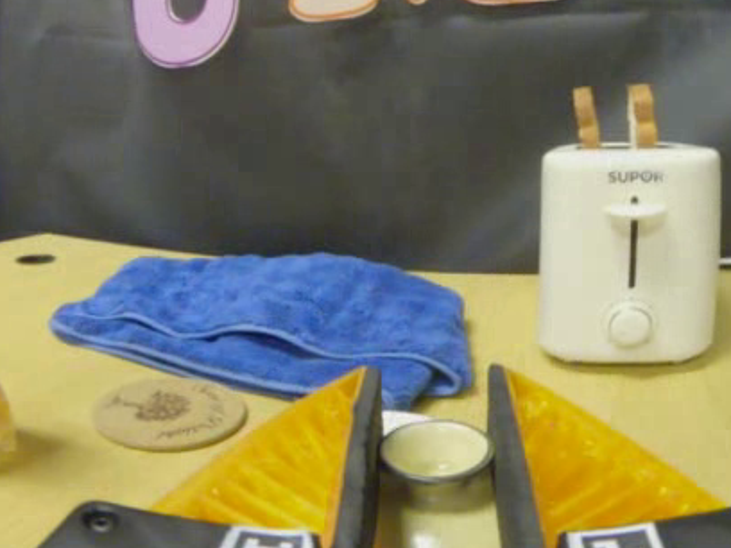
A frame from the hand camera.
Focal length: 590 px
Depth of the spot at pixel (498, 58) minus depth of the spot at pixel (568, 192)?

~28.2 cm

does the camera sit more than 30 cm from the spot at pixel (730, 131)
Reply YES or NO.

YES

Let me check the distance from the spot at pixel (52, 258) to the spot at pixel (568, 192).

~70.5 cm

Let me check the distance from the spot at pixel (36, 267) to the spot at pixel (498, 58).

~70.6 cm

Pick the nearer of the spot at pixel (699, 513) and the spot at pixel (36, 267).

The spot at pixel (699, 513)

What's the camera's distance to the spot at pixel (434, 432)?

~14.6 cm

